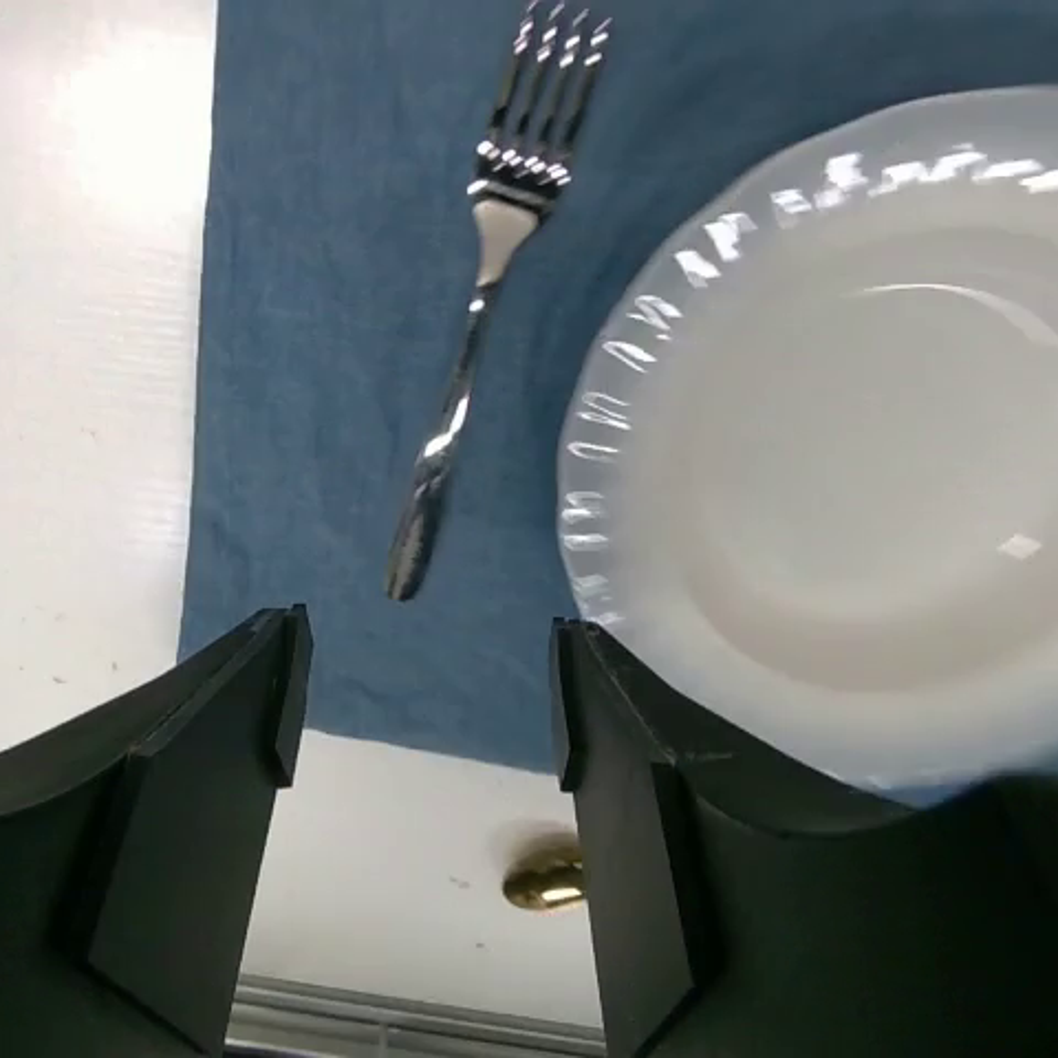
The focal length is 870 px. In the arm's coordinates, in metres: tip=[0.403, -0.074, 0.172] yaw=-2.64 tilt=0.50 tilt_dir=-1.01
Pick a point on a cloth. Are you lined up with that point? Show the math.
Cloth: at (353, 104)
Where the gripper would land: (458, 424)
Offset right in the image ≈ -0.029 m
Offset up in the image ≈ 0.092 m
Image right, in the arm's axes = (cos(yaw), sin(yaw)) = (cos(-2.64), sin(-2.64)) = (-0.877, -0.481)
Image up, in the arm's axes = (-sin(yaw), cos(yaw)) = (0.481, -0.877)
Move = offset right * image right + offset up * image up = -0.029 * (-0.877, -0.481) + 0.092 * (0.481, -0.877) = (0.070, -0.067) m
New position = tip + move = (0.403, -0.074) + (0.070, -0.067) = (0.473, -0.141) m
Length of the move = sqrt(0.070^2 + (-0.067)^2) = 0.097 m
Lined up (within 0.02 m)? 0.097 >= 0.02, so no
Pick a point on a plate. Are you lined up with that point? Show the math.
Plate: at (862, 457)
Where the gripper would land: (458, 424)
Offset right in the image ≈ 0.128 m
Offset up in the image ≈ -0.008 m
Image right, in the arm's axes = (cos(yaw), sin(yaw)) = (cos(-2.64), sin(-2.64)) = (-0.877, -0.481)
Image up, in the arm's axes = (-sin(yaw), cos(yaw)) = (0.481, -0.877)
Move = offset right * image right + offset up * image up = 0.128 * (-0.877, -0.481) + (-0.008) * (0.481, -0.877) = (-0.116, -0.055) m
New position = tip + move = (0.403, -0.074) + (-0.116, -0.055) = (0.287, -0.129) m
Length of the move = sqrt((-0.116)^2 + (-0.055)^2) = 0.128 m
Lined up (within 0.02 m)? 0.128 >= 0.02, so no
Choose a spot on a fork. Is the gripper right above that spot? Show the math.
Fork: at (525, 148)
Where the gripper would land: (458, 424)
Offset right in the image ≈ 0.018 m
Offset up in the image ≈ 0.081 m
Image right, in the arm's axes = (cos(yaw), sin(yaw)) = (cos(-2.64), sin(-2.64)) = (-0.877, -0.481)
Image up, in the arm's axes = (-sin(yaw), cos(yaw)) = (0.481, -0.877)
Move = offset right * image right + offset up * image up = 0.018 * (-0.877, -0.481) + 0.081 * (0.481, -0.877) = (0.023, -0.080) m
New position = tip + move = (0.403, -0.074) + (0.023, -0.080) = (0.426, -0.154) m
Length of the move = sqrt(0.023^2 + (-0.080)^2) = 0.083 m
Lined up (within 0.02 m)? 0.083 >= 0.02, so no
